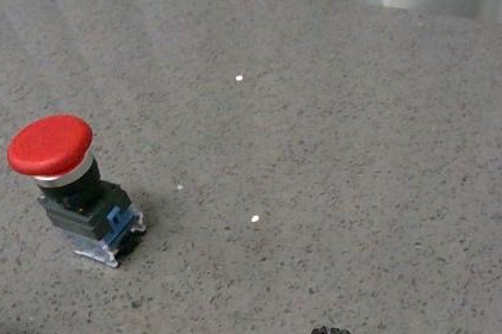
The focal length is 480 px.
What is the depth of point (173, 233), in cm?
27.5
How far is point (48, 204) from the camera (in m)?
0.24
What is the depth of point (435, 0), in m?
0.41
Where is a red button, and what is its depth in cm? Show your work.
Location: (50, 147)
Endpoints: (7, 153), (91, 139)
Size in the image = √((91 − 7)² + (153 − 139)²) = 85 px
True size ≈ 3.7 cm
Distance from the camera = focal length × true size / size in the image = 480 × 3.7 / 85 = 20.9 cm
